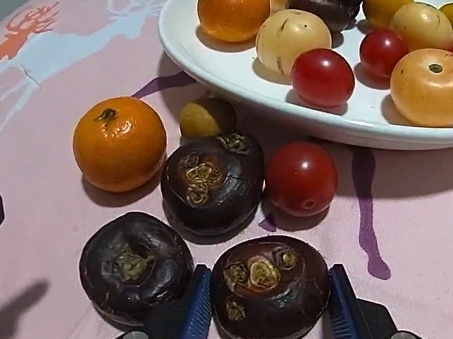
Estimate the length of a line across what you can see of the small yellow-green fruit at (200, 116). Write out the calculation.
Actual size ≈ 2.7 cm
Opposite edges: (178, 119), (236, 113)
Apparent size = sqrt((236 - 178)^2 + (119 - 113)^2) = 58 px
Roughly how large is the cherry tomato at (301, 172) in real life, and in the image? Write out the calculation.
Actual size ≈ 3.0 cm
Opposite edges: (301, 141), (301, 218)
Apparent size = 218 - 141 = 77 px
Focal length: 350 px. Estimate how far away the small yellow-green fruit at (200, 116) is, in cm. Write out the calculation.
Depth = focal length * actual size / apparent size = 350 * 2.7 / 58 = 16.3 cm
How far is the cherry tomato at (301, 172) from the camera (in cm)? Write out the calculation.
Depth = focal length * actual size / apparent size = 350 * 3.0 / 77 = 13.6 cm
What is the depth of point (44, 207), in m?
0.15
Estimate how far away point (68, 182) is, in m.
0.16
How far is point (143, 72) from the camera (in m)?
0.22
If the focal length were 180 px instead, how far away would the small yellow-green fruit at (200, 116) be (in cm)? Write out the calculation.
Depth = focal length * actual size / apparent size = 180 * 2.7 / 58 = 8.4 cm
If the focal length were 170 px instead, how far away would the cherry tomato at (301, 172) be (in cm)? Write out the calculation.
Depth = focal length * actual size / apparent size = 170 * 3.0 / 77 = 6.6 cm
